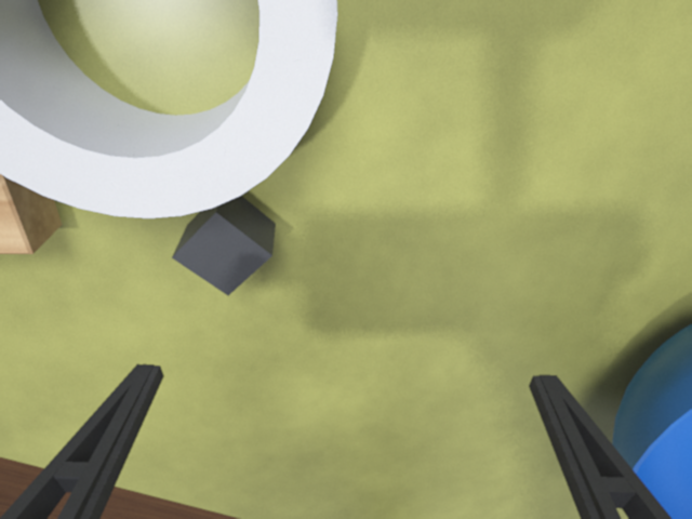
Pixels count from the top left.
Prompt: The cube at <226, 243> — depth? In m, please.
Response: Approx. 0.164 metres.

Prompt: Estimate the distance from the camera to the point at <310, 314>. In m, please.
Response: Approx. 0.222 metres.

Prompt: how about the point at <635, 291>, is it farther than 0.4 metres from the camera
(Y/N)
Response: N.

Prompt: How far into the scene is the point at <143, 443>, counting from the camera? In m, please.
Response: Approx. 0.266 metres.

